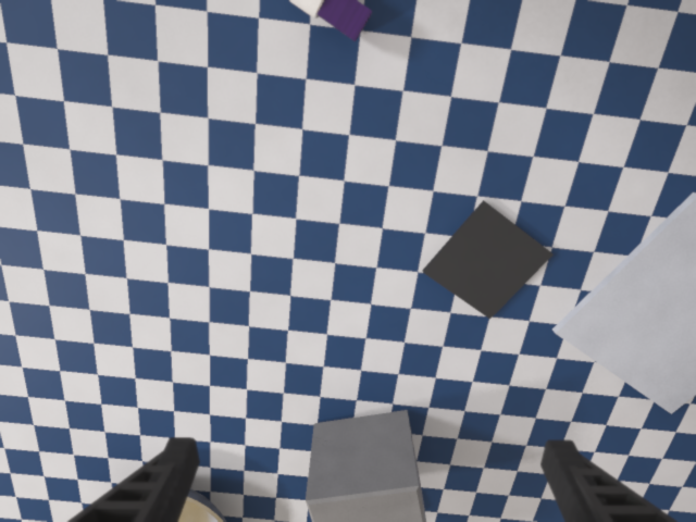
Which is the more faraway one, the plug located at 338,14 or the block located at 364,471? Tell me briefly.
Looks like the block.

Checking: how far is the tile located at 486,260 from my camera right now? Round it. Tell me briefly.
Its depth is about 9in.

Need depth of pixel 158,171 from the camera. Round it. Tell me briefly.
Roughly 9in from the viewpoint.

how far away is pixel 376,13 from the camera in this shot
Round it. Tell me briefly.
Its depth is about 8in.

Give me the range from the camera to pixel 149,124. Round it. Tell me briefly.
Around 8in.

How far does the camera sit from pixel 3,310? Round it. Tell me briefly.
10in from the camera.

